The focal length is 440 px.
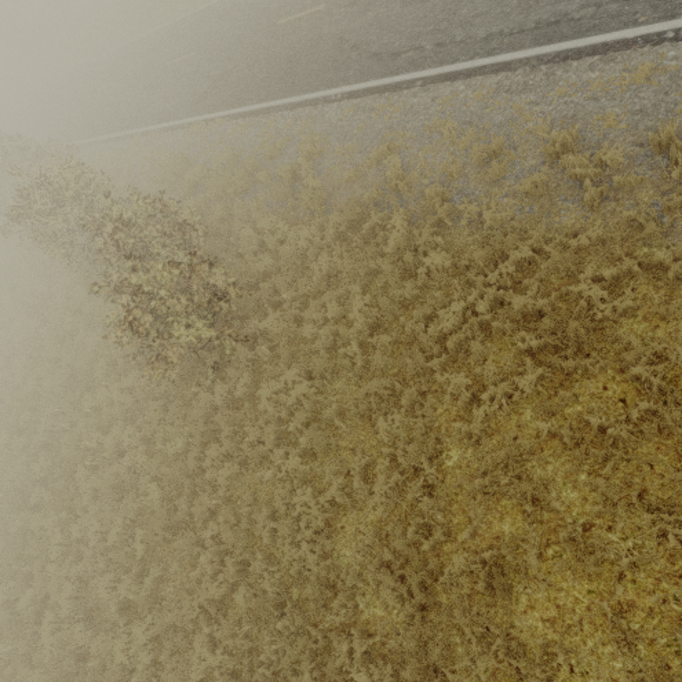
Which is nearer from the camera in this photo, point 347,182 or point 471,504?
point 471,504

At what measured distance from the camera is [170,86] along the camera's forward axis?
18.9 metres

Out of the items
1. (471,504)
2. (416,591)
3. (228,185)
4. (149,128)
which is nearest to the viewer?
(416,591)

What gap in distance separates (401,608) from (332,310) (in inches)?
208

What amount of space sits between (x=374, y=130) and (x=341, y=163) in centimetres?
107

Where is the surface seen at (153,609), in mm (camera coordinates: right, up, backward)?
(-3618, -5207, -8290)

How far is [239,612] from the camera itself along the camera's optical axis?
7.30 metres

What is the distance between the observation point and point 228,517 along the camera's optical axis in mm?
7781

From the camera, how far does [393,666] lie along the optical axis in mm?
5745

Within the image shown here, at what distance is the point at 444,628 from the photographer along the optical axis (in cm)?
533

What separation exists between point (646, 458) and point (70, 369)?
1420 cm

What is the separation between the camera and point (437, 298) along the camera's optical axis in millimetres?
7937

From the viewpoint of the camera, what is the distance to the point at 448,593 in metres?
5.79

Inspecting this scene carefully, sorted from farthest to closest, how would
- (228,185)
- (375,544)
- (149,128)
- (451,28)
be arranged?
1. (149,128)
2. (228,185)
3. (451,28)
4. (375,544)

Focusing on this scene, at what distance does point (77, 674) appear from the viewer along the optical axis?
8.56 metres

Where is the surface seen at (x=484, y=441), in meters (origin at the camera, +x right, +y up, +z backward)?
(2.11, -1.49, -6.41)

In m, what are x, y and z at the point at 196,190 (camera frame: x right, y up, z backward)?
(-4.59, 4.74, -14.31)

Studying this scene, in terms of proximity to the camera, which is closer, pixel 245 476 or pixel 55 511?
pixel 245 476

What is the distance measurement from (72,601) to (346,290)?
8.79 meters

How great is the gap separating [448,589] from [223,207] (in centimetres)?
1093

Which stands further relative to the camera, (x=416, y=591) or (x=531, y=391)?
(x=531, y=391)

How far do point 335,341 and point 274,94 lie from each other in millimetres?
9243

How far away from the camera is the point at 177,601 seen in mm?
7915
